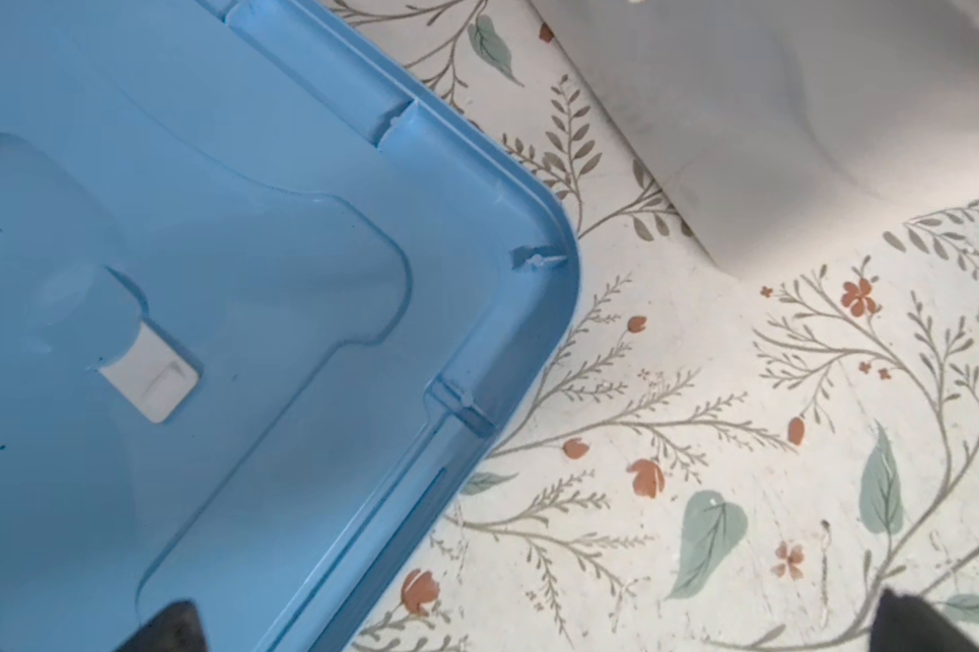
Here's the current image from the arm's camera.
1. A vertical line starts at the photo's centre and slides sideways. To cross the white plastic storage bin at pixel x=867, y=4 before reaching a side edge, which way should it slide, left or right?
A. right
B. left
A.
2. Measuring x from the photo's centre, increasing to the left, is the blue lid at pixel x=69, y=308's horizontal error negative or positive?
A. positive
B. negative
A.
